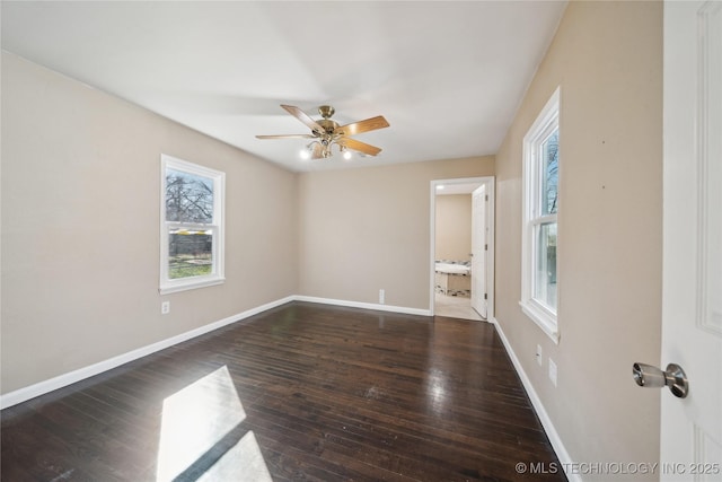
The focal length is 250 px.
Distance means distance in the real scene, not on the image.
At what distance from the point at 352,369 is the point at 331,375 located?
21 centimetres

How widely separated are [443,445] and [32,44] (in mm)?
3725

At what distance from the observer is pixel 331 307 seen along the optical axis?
14.8 feet

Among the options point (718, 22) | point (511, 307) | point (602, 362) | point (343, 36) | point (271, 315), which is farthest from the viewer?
point (271, 315)

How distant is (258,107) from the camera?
8.07 ft

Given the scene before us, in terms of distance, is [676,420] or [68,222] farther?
[68,222]

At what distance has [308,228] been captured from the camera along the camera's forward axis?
488cm

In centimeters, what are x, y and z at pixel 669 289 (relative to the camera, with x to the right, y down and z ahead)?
(69, 11, 56)

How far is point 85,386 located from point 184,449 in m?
1.35

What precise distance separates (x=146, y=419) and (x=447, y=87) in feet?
11.0

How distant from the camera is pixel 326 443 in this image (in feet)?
5.07

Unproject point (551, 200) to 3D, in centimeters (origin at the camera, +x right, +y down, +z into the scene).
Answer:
(141, -30, 188)

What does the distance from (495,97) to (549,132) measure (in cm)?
66

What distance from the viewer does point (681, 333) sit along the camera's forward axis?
52cm

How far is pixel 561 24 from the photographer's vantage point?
1454mm

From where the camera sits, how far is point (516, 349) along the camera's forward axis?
2.47 meters

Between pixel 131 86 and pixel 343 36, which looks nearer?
pixel 343 36

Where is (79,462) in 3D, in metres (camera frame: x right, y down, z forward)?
(-1.56, 1.23, 1.41)

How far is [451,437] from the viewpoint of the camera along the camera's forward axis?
1.59 m

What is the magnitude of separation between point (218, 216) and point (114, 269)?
1.30 m

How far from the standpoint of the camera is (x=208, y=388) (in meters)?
2.08

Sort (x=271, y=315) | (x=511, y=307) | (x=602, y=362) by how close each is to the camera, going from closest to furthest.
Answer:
(x=602, y=362) < (x=511, y=307) < (x=271, y=315)

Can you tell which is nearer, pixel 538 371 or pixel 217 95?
pixel 538 371
